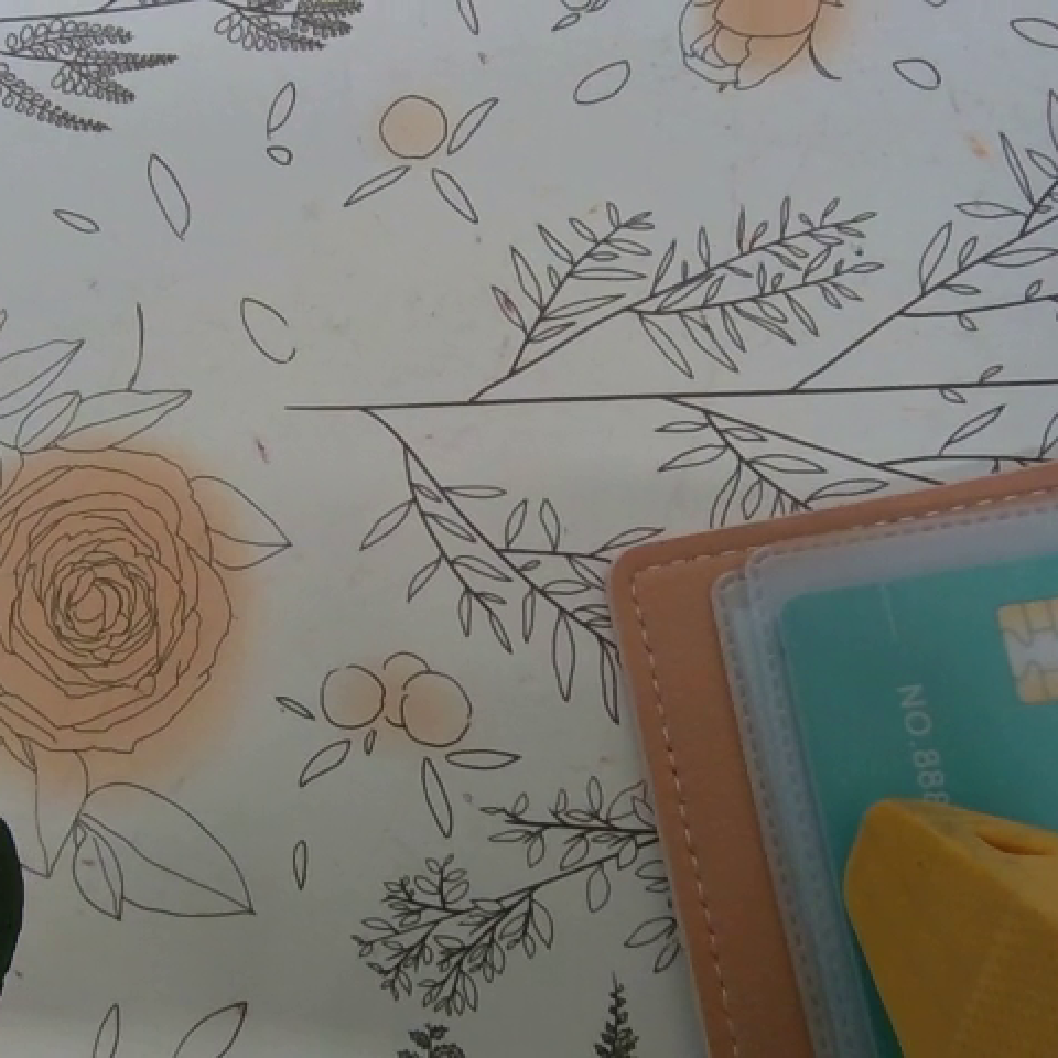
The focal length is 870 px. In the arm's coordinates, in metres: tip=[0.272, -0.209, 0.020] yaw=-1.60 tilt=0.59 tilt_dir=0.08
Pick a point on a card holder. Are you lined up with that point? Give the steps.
Card holder: pixel (741, 953)
Going straight down, the gripper lands at: (442, 825)
Error right in the picture ≈ 0.034 m
Error up in the picture ≈ -0.015 m
Picture right, in the arm's axes = (cos(yaw), sin(yaw)) = (cos(-1.60), sin(-1.60)) = (-0.029, -1.000)
Picture up, in the arm's axes = (-sin(yaw), cos(yaw)) = (1.000, -0.029)
Move = error right × picture right + error up × picture up = 0.034 × (-0.029, -1.000) + (-0.015) × (1.000, -0.029) = (-0.016, -0.034) m
New position = tip + move = (0.272, -0.209) + (-0.016, -0.034) = (0.256, -0.243) m
Length of the move = √((-0.016)² + (-0.034)²) = 0.038 m
Lined up (within 0.02 m)? 0.038 ≥ 0.02, so no
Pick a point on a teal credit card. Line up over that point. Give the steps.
Teal credit card: pixel (970, 684)
Going straight down, the gripper lands at: (442, 825)
Error right in the picture ≈ 0.061 m
Error up in the picture ≈ 0.016 m
Picture right, in the arm's axes = (cos(yaw), sin(yaw)) = (cos(-1.60), sin(-1.60)) = (-0.029, -1.000)
Picture up, in the arm's axes = (-sin(yaw), cos(yaw)) = (1.000, -0.029)
Move = error right × picture right + error up × picture up = 0.061 × (-0.029, -1.000) + 0.016 × (1.000, -0.029) = (0.014, -0.061) m
New position = tip + move = (0.272, -0.209) + (0.014, -0.061) = (0.286, -0.270) m
Length of the move = √(0.014² + (-0.061)²) = 0.063 m
Lined up before the move (within 0.02 m)? 0.063 ≥ 0.02, so no
